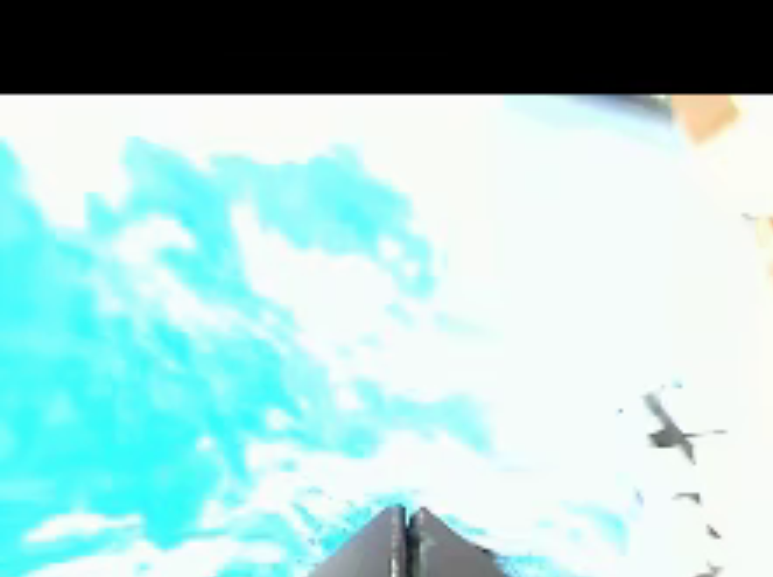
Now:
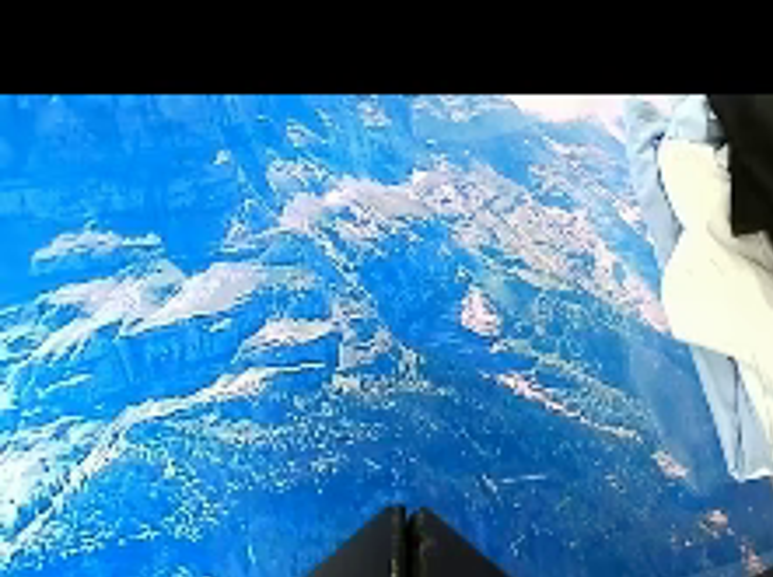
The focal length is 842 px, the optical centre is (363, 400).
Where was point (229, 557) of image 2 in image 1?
out of view
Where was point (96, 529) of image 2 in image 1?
out of view
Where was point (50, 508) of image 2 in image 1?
out of view
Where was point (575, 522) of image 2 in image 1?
out of view
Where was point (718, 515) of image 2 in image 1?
out of view
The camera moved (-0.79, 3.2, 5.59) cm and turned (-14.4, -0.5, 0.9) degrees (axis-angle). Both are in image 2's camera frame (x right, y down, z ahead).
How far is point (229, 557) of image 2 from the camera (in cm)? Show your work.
Same point in image 1: out of view, so can't triangulate
Depth by eye ≈ 47.7 cm
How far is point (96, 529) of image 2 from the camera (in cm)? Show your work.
Same point in image 1: out of view, so can't triangulate
Depth by eye ≈ 44.5 cm
